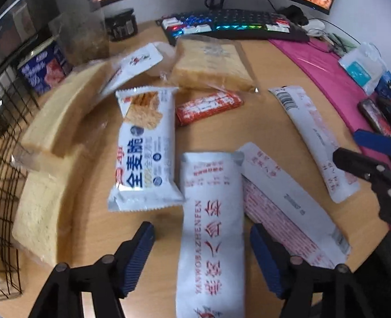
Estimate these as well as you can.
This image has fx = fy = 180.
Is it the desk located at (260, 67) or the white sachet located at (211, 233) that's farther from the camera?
The desk
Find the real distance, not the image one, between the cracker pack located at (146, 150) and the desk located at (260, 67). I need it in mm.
201 mm
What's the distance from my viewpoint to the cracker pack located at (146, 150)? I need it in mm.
119 mm
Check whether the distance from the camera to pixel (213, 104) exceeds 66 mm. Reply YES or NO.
YES
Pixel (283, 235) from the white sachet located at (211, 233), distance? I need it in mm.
54 mm
